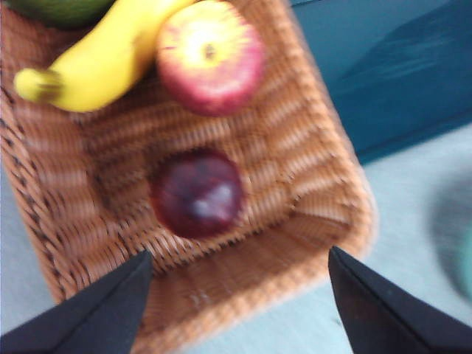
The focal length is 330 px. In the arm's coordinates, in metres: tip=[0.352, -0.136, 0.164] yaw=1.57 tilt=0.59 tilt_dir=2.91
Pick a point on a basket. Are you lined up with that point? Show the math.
Basket: at (310, 192)
Spot straight below the gripper: (217, 254)
Error right in the picture ~ 0.068 m
Error up in the picture ~ 0.045 m
Picture right, in the arm's axes = (cos(yaw), sin(yaw)) = (cos(1.57), sin(1.57)) = (0.001, 1.000)
Picture up, in the arm's axes = (-sin(yaw), cos(yaw)) = (-1.000, 0.001)
Move = error right * picture right + error up * picture up = 0.068 * (0.001, 1.000) + 0.045 * (-1.000, 0.001) = (-0.045, 0.068) m
Goal = tip + move = (0.352, -0.136) + (-0.045, 0.068) = (0.307, -0.068) m
Distance to move = sqrt((-0.045)**2 + 0.068**2) = 0.082 m
Lined up (within 0.02 m)? 0.082 >= 0.02, so no
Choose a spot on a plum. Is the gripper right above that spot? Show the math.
Plum: at (198, 193)
Spot straight below the gripper: (217, 254)
Error right in the picture ~ -0.016 m
Error up in the picture ~ 0.034 m
Picture right, in the arm's axes = (cos(yaw), sin(yaw)) = (cos(1.57), sin(1.57)) = (0.001, 1.000)
Picture up, in the arm's axes = (-sin(yaw), cos(yaw)) = (-1.000, 0.001)
Move = error right * picture right + error up * picture up = -0.016 * (0.001, 1.000) + 0.034 * (-1.000, 0.001) = (-0.034, -0.016) m
Goal = tip + move = (0.352, -0.136) + (-0.034, -0.016) = (0.318, -0.152) m
Distance to move = sqrt((-0.034)**2 + (-0.016)**2) = 0.038 m
Lined up (within 0.02 m)? 0.038 >= 0.02, so no
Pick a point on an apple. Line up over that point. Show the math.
Apple: at (209, 55)
Spot straight below the gripper: (217, 254)
Error right in the picture ~ -0.011 m
Error up in the picture ~ 0.119 m
Picture right, in the arm's axes = (cos(yaw), sin(yaw)) = (cos(1.57), sin(1.57)) = (0.001, 1.000)
Picture up, in the arm's axes = (-sin(yaw), cos(yaw)) = (-1.000, 0.001)
Move = error right * picture right + error up * picture up = -0.011 * (0.001, 1.000) + 0.119 * (-1.000, 0.001) = (-0.119, -0.011) m
Goal = tip + move = (0.352, -0.136) + (-0.119, -0.011) = (0.233, -0.147) m
Distance to move = sqrt((-0.119)**2 + (-0.011)**2) = 0.120 m
Lined up to begin with (within 0.02 m)? 0.120 >= 0.02, so no
